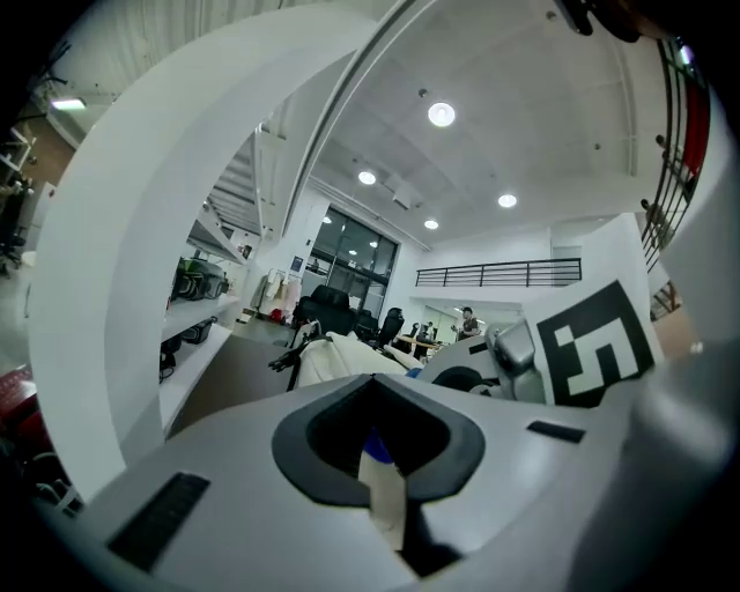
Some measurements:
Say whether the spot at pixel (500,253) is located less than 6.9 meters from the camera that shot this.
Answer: Yep.
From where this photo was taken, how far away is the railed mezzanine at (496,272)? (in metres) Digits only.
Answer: 4.92
